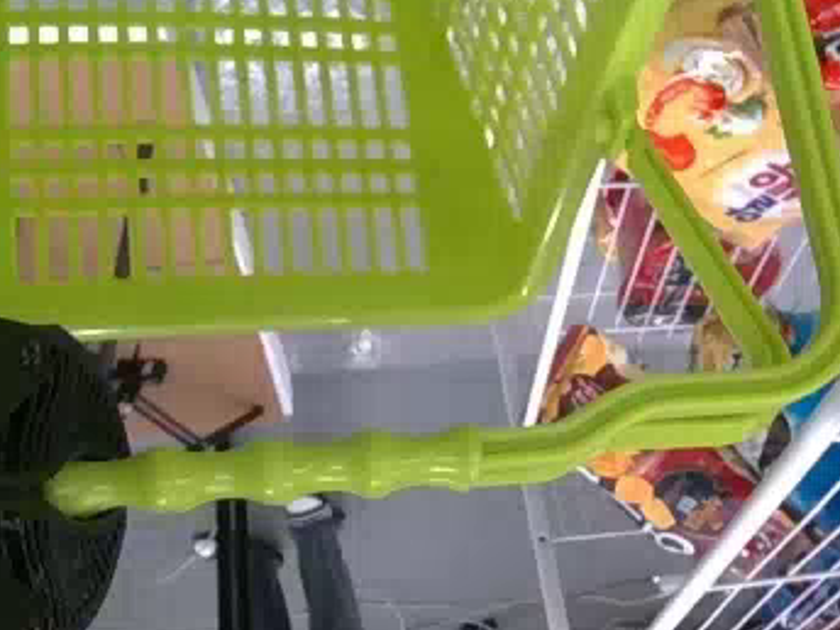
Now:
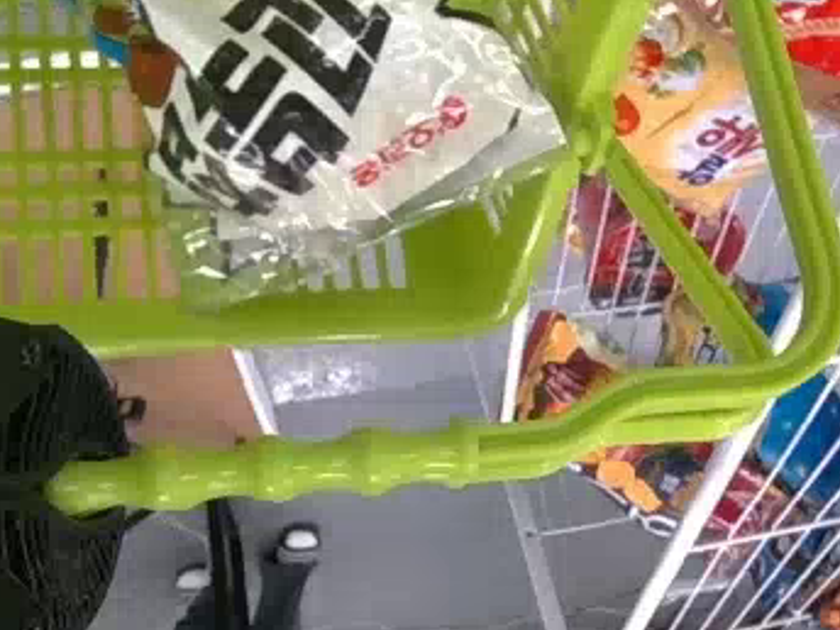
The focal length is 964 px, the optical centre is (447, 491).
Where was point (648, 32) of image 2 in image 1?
[712, 77]
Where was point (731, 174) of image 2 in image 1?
[779, 214]
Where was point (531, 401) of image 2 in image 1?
[555, 408]
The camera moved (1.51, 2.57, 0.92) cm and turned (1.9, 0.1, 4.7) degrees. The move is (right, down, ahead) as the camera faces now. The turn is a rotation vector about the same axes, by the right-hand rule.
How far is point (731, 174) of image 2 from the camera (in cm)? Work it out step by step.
Match in image 1: (779, 214)
Lens distortion: small
Corrected for the turn = (779, 214) rotated by (-1.9, -0.1, -4.7) degrees = (752, 223)
Disparity in y = 223 − 174 = 49 px
Pixels from centre = 223 − 491 = -268 px
Depth = (focal length × move down − pixels from centre × move ahead) ÷ disparity = (964 × 2.57 − (-268) × 0.92) ÷ 49 = (2477.48 − (-246.56)) ÷ 49 = 2724.04 ÷ 49 = 55.6 cm
